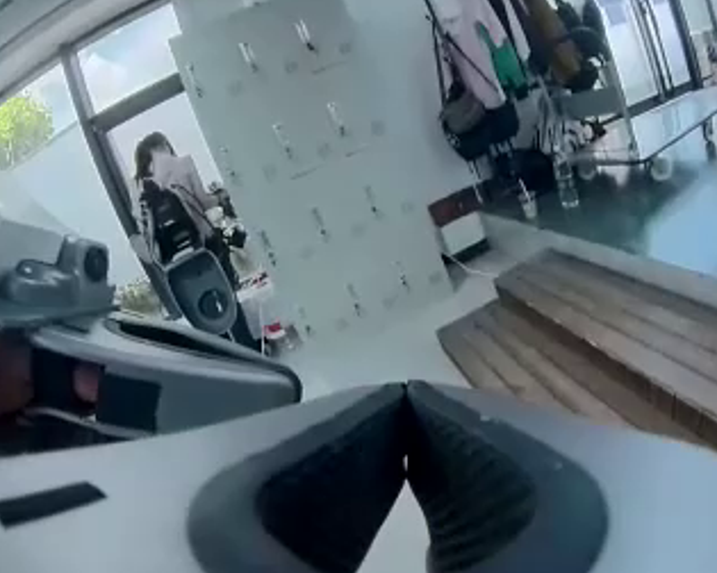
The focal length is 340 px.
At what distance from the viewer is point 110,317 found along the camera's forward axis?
0.542 ft

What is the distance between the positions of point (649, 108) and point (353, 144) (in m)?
3.409

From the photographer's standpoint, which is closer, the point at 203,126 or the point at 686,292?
the point at 686,292

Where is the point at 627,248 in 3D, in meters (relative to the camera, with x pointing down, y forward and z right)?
(-0.105, 1.052, 0.997)

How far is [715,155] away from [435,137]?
1738 millimetres

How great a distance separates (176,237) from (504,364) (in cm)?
176.0

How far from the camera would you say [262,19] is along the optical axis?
4.545ft

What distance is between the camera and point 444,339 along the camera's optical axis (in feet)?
4.929

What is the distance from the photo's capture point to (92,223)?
90.67 inches

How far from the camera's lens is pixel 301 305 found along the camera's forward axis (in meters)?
1.909

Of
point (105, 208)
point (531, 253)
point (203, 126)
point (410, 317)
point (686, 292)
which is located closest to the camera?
point (686, 292)

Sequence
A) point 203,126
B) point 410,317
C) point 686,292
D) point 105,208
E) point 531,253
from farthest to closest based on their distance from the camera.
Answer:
point 105,208, point 410,317, point 531,253, point 203,126, point 686,292

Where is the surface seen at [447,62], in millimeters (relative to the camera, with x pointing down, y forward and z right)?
(-1352, 1749, 517)

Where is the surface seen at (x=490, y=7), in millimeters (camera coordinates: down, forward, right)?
(-1579, 1462, 726)

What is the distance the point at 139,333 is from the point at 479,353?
4.291ft

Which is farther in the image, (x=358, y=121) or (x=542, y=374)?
(x=358, y=121)

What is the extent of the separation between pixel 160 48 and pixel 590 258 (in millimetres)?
2994

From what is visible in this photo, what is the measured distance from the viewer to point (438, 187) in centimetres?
222.0

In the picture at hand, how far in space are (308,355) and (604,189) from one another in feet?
6.425

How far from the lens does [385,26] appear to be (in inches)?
71.04

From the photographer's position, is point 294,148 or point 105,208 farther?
point 105,208

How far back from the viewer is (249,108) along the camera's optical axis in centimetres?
153.0

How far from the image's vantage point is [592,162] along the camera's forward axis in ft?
5.013
